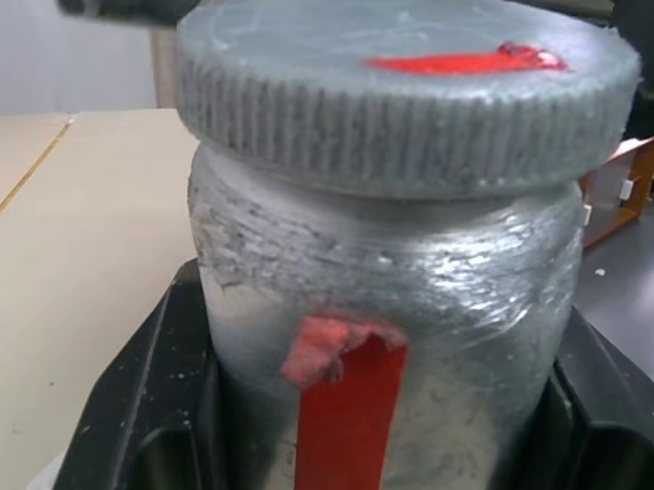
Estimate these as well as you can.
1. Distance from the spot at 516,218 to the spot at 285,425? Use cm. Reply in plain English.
Roughly 3 centimeters in a straight line.
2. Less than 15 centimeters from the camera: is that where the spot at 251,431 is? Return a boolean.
true
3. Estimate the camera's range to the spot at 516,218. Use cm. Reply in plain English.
Maybe 6 centimeters.
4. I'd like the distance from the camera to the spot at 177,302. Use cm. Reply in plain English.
I'd estimate 7 centimeters.
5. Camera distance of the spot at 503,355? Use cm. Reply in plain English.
6 centimeters.
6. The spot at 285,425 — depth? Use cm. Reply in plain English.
About 6 centimeters.
